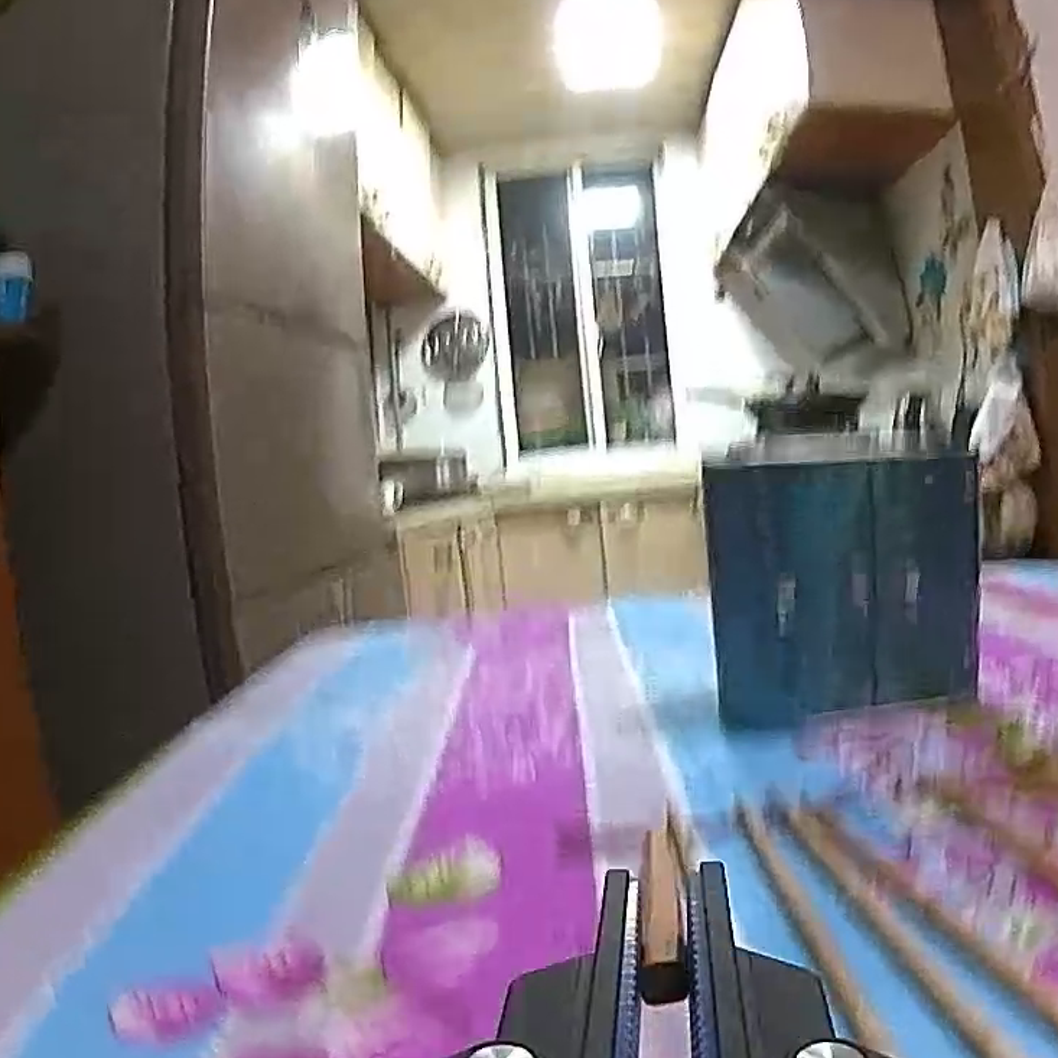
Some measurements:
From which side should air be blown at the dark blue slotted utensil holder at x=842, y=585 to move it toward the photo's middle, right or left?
right
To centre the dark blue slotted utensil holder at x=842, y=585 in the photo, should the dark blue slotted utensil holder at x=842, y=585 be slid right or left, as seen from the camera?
left
